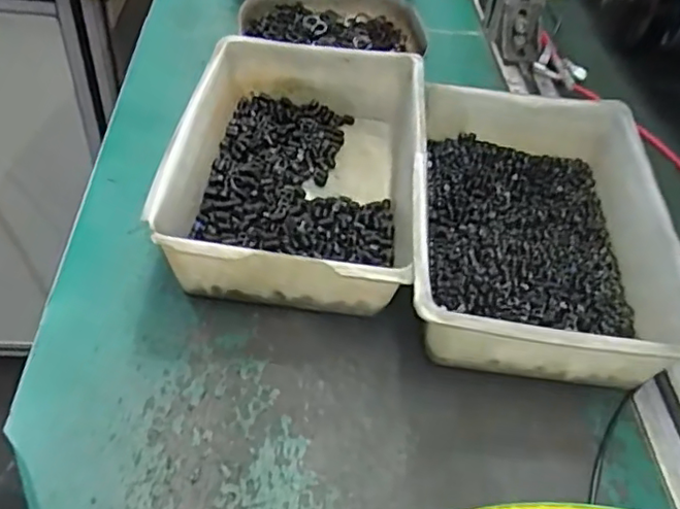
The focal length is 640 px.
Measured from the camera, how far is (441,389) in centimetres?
31.6

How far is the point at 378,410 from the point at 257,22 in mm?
365

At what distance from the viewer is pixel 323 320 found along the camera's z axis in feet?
1.13

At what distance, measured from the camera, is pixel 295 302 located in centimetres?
33.8

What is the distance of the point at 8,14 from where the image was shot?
0.64 m

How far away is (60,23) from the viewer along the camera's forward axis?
63.9cm

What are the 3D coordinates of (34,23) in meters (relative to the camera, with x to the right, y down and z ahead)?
(-0.301, -0.228, 0.640)

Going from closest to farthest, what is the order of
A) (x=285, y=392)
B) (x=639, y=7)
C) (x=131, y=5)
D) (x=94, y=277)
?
(x=285, y=392)
(x=94, y=277)
(x=639, y=7)
(x=131, y=5)

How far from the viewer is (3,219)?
0.77 m

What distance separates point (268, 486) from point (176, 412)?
0.187 feet

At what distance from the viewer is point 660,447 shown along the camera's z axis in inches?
11.84

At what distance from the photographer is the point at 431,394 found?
0.31 meters

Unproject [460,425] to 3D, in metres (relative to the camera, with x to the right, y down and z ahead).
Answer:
(0.058, 0.082, 0.304)

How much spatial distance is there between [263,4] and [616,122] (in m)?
0.30

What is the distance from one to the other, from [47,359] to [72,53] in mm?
454

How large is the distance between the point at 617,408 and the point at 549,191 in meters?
0.15

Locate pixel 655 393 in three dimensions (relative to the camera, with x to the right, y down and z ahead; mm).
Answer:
(160, 70, 315)

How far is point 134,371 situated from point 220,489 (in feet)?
0.26

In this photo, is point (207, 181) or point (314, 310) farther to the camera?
point (207, 181)

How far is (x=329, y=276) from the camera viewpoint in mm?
309

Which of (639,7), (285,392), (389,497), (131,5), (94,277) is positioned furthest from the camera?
(131,5)

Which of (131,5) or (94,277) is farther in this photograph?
(131,5)
